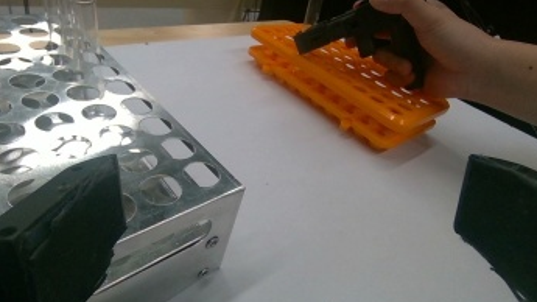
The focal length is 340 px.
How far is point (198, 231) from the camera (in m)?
0.17
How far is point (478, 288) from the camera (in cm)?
25.3
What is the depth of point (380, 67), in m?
0.44
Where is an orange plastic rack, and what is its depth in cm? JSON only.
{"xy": [388, 114], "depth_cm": 33.9}
